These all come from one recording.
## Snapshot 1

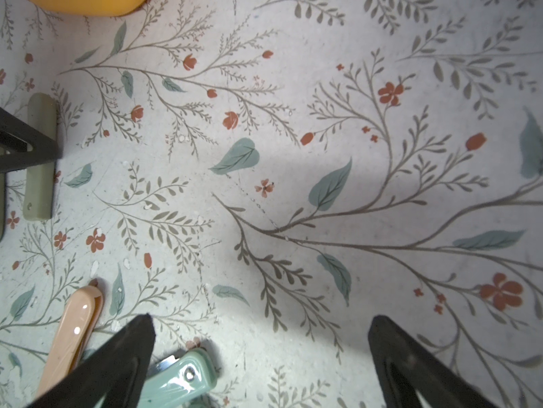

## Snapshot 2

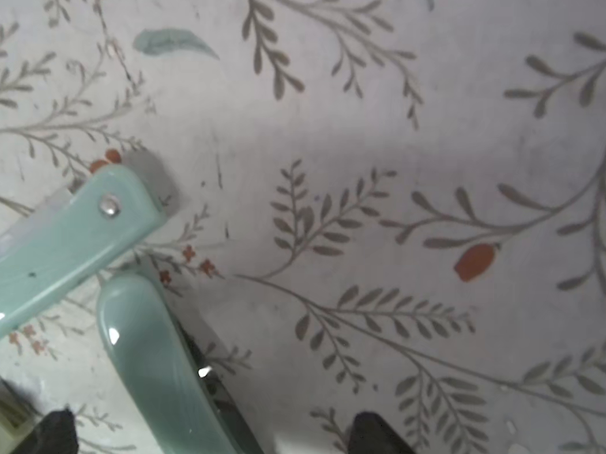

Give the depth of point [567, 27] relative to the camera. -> 11.3 cm
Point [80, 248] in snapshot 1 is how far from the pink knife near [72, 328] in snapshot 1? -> 5.2 cm
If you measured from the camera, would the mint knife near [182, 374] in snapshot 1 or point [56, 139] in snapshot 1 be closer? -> the mint knife near [182, 374] in snapshot 1
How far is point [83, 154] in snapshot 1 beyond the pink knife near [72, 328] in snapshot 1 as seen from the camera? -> 2.6 cm
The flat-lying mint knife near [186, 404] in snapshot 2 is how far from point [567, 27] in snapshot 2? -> 13.4 cm
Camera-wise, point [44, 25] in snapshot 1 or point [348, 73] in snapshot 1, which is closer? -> point [348, 73] in snapshot 1
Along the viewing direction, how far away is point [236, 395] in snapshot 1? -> 13.4 cm
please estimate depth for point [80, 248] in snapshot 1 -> 16.8 cm
